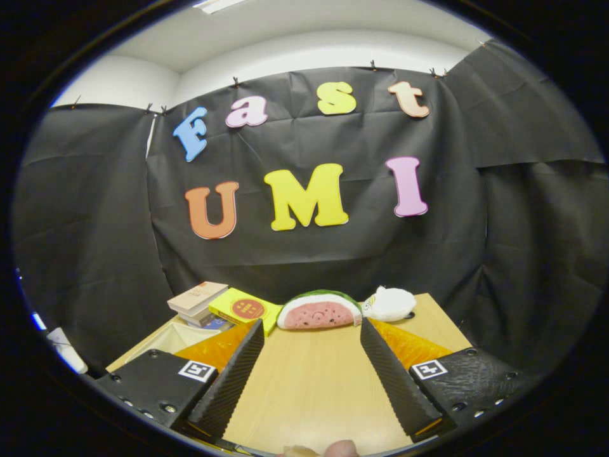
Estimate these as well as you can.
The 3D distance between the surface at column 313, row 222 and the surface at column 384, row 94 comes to 856 millimetres.
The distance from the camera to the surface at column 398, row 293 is 602 millimetres.
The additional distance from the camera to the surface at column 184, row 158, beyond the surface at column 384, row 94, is 202 millimetres.
